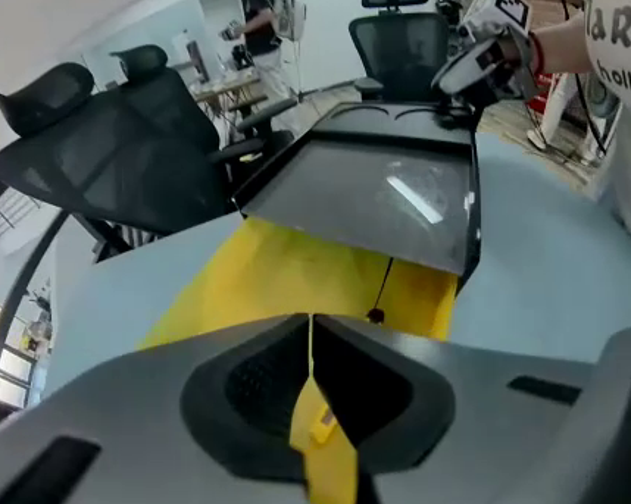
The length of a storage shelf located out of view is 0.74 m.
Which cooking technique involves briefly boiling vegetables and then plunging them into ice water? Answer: Blanching
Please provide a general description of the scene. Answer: A dark gripper is positioned over a pale blue-grey work surface, facing a yellow container with a raised grey lid. Black mesh office chairs stand around the surface, and a second gripper-like device is visible at the upper right. People and further furniture can be seen in the background of the room.
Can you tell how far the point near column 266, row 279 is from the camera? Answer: About 0.219 m.
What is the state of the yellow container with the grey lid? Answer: Open
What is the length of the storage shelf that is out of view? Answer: The storage shelf is 0.74 m long.
